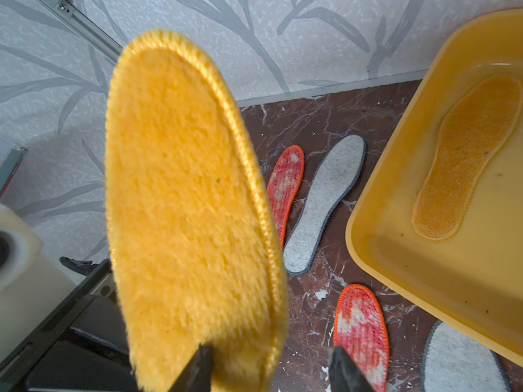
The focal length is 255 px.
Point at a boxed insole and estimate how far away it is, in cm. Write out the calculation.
Location: (466, 156)
Opposite edges: (417, 233), (506, 75)
Size in pixels = sqrt((506 - 417)^2 + (233 - 75)^2) = 181 px
Real size ≈ 24.0 cm
Depth = focal length * real size / size in pixels = 255 * 24.0 / 181 = 33.8 cm
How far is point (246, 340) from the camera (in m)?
0.084
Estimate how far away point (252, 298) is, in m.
0.081
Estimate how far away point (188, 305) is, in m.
0.094
